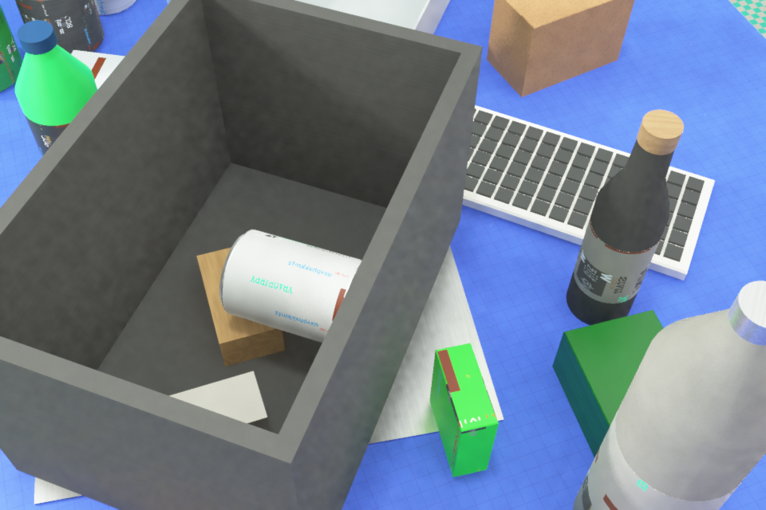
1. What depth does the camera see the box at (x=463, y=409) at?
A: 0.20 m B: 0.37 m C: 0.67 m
C: 0.67 m
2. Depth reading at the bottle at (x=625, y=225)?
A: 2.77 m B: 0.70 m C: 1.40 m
B: 0.70 m
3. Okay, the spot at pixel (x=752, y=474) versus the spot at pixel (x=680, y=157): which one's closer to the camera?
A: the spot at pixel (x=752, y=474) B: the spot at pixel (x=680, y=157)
A: the spot at pixel (x=752, y=474)
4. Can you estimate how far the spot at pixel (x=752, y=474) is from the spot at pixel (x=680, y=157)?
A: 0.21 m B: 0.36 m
B: 0.36 m
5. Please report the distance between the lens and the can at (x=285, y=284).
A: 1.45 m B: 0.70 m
B: 0.70 m
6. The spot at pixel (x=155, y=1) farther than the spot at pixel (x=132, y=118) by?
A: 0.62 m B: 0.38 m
B: 0.38 m
